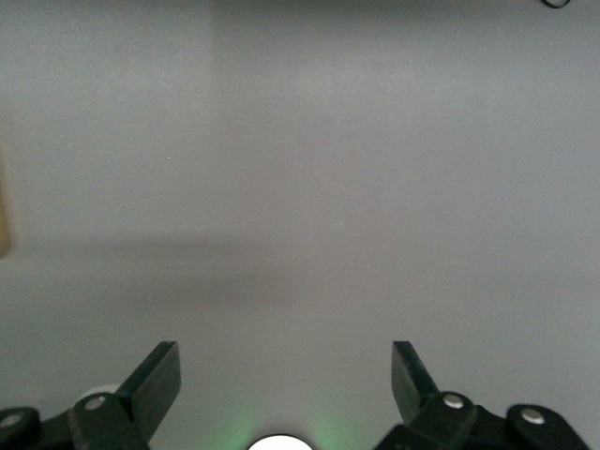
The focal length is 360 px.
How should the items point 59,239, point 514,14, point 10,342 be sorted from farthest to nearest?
point 10,342 → point 59,239 → point 514,14

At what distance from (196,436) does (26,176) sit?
56.4cm

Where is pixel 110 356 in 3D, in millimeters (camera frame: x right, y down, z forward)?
(-354, 240, 661)

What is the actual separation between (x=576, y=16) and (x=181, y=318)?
31.14 inches

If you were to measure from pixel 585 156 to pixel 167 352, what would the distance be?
70.4 centimetres

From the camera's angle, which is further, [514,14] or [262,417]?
[262,417]

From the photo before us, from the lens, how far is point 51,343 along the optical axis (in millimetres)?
651

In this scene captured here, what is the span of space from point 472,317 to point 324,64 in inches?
20.10

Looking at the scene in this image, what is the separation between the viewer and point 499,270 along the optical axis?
63.8 cm

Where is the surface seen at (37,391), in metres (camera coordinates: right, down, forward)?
(-0.498, 0.311, 0.677)

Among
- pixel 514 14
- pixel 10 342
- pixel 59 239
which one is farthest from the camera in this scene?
pixel 10 342

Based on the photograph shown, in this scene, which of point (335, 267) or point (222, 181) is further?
point (335, 267)

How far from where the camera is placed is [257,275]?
0.628m

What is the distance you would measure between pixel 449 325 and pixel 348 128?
402mm

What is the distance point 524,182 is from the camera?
0.599 m

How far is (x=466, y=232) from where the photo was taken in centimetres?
61.9

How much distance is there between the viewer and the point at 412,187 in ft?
1.955

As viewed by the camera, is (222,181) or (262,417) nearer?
(222,181)

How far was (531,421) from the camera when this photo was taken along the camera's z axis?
93 millimetres

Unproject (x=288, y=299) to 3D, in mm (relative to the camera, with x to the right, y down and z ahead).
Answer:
(-25, 129, 642)

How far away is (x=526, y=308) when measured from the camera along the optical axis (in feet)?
2.165

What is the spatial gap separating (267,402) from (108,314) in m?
0.338

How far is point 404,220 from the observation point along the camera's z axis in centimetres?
61.0
